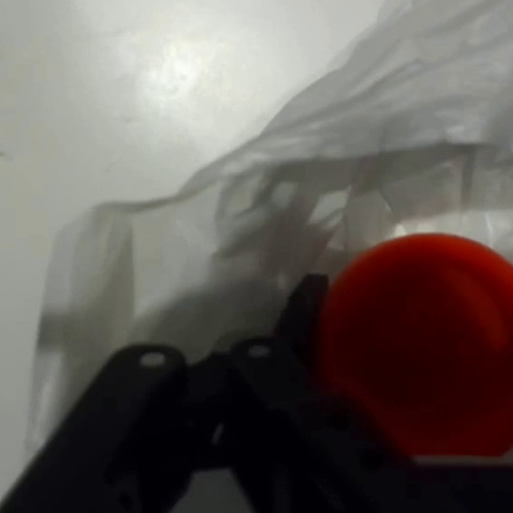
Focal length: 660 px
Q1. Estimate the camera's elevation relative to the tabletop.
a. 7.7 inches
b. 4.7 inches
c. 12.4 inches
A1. a

